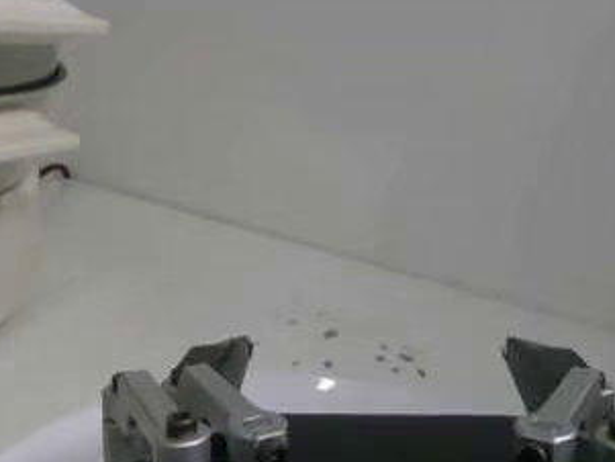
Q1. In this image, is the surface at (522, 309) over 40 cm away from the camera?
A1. Yes

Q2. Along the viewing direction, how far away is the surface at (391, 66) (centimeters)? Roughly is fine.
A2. Roughly 57 cm

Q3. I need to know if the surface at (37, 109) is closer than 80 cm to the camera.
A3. Yes

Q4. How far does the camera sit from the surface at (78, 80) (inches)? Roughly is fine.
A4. Roughly 26 in

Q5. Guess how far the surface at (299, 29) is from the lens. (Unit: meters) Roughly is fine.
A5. Roughly 0.58 m

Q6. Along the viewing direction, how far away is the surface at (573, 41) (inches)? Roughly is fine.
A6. Roughly 20 in

